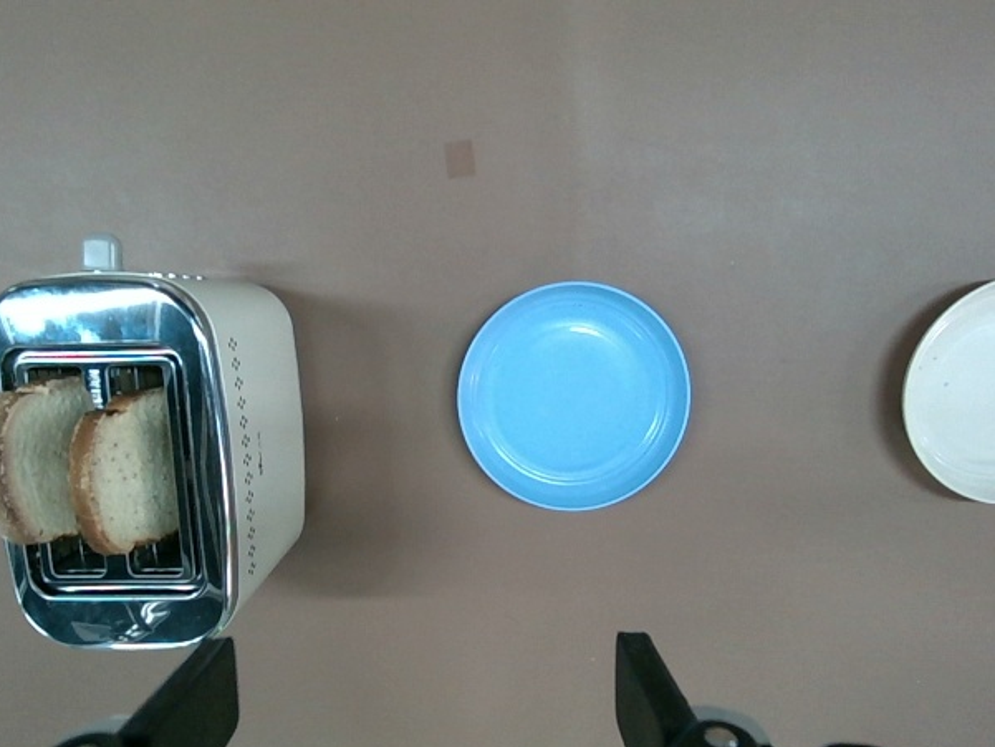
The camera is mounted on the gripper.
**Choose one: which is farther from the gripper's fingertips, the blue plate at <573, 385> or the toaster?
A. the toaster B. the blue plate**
B. the blue plate

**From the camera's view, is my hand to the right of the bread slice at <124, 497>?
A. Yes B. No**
A. Yes

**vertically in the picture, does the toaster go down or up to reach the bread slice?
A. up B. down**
B. down

